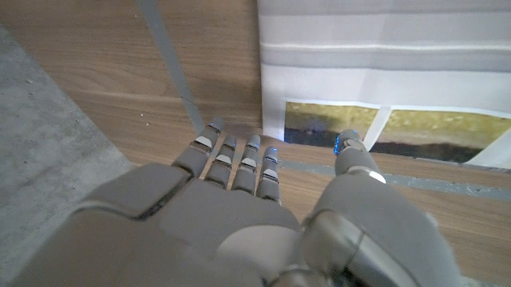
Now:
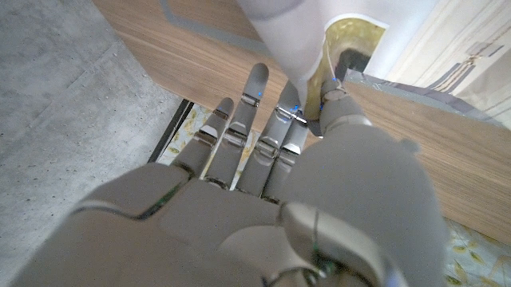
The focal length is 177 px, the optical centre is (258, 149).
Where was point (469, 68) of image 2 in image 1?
out of view
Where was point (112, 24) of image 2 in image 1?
[130, 158]
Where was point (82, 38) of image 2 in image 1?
[98, 182]
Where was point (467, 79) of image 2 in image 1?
out of view
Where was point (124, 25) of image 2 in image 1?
[145, 158]
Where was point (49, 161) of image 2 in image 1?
out of view
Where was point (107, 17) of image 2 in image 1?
[126, 153]
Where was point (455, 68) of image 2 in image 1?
out of view
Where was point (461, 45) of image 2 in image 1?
out of view
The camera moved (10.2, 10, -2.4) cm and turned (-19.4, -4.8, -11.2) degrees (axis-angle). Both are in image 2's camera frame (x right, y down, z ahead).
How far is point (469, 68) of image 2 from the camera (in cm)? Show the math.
In image 1: out of view, so can't triangulate
Depth by eye ≈ 16.4 cm
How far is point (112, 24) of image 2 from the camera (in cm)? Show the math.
In image 1: (130, 158)
Lens distortion: small, but non-square pixels can throw off triangulation
Depth by eye ≈ 40.3 cm
